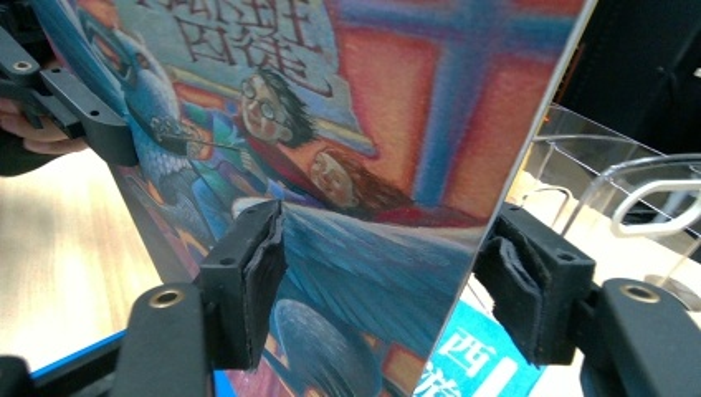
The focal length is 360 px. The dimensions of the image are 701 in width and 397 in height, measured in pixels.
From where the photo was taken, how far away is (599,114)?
63.53 inches

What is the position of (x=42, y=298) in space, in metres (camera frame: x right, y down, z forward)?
(-0.208, 0.067, 0.242)

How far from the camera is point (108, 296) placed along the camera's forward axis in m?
0.250

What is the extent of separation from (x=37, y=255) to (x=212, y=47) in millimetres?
288

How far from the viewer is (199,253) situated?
173 millimetres

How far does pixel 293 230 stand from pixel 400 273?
33 mm

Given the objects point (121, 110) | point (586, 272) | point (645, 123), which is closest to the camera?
point (586, 272)

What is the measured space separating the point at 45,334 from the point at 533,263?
280 mm

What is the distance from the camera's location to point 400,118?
65 millimetres

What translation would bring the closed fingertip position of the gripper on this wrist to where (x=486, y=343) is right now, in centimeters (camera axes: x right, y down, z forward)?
(7.2, 7.6, 9.7)

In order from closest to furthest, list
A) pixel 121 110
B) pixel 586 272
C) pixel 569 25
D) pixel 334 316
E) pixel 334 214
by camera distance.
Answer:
pixel 569 25, pixel 586 272, pixel 334 214, pixel 334 316, pixel 121 110

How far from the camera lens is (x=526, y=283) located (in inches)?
2.83

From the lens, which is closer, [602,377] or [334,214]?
[602,377]

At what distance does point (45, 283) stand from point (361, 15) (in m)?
0.303

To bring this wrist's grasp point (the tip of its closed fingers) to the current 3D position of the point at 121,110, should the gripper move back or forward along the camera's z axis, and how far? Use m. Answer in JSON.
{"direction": "forward", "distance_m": 0.043}

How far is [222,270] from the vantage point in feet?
0.213

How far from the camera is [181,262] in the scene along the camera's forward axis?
19.5 centimetres

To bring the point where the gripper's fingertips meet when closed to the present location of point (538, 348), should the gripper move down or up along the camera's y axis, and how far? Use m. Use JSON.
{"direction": "down", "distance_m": 0.021}

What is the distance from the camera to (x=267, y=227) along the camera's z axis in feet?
0.276

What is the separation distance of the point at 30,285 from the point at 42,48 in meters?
0.170

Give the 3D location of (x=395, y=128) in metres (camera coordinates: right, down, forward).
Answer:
(0.009, -0.013, 0.067)

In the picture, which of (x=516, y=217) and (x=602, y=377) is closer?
(x=602, y=377)

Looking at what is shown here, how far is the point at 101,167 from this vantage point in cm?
38.2

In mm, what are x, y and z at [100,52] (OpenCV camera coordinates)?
(-95, -56, 136)

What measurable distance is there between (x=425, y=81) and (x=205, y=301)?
5.5 cm

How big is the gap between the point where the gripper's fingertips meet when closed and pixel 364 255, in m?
0.027

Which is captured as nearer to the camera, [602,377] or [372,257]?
[602,377]
